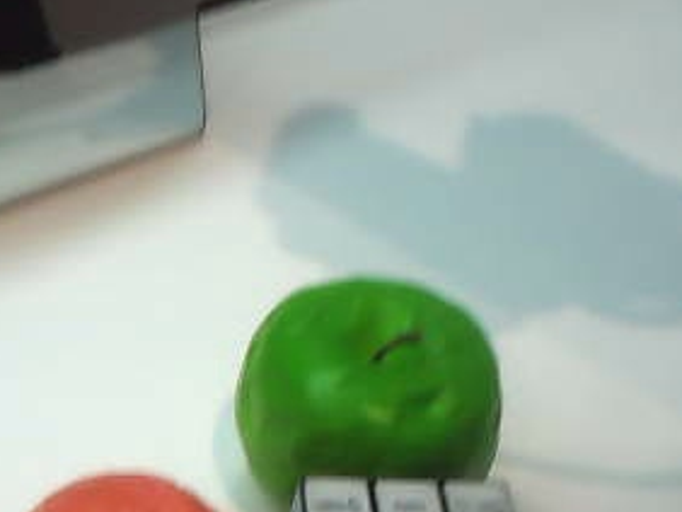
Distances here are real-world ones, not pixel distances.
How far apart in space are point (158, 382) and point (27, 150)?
0.11m

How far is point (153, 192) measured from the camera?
17.71 inches

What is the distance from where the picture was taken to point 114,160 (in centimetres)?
45.6

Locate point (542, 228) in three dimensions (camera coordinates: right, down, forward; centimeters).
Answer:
(8.4, -1.1, 47.7)

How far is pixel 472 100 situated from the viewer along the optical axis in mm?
539

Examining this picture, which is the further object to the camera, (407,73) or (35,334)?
(407,73)

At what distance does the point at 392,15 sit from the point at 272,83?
0.09 metres

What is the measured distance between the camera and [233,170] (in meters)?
0.47

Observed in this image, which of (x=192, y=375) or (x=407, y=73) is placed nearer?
(x=192, y=375)

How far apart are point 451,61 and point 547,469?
25.0cm

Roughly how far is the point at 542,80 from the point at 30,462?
33.3cm

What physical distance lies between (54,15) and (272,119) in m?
0.12

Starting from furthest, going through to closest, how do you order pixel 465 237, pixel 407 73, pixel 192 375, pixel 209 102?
pixel 407 73
pixel 209 102
pixel 465 237
pixel 192 375

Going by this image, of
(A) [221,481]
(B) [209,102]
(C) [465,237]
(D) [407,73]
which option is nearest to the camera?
(A) [221,481]

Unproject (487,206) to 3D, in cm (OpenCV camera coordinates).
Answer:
(6.2, -2.0, 48.2)

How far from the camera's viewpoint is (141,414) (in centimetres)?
36.2

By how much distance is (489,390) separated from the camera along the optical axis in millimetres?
312

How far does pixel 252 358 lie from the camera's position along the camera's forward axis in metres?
0.32

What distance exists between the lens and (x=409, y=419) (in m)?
0.29

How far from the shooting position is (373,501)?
0.934 ft

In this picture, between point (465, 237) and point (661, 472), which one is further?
point (465, 237)

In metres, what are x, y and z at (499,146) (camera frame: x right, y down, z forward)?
(0.071, -0.049, 0.516)

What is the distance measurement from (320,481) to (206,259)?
0.524ft
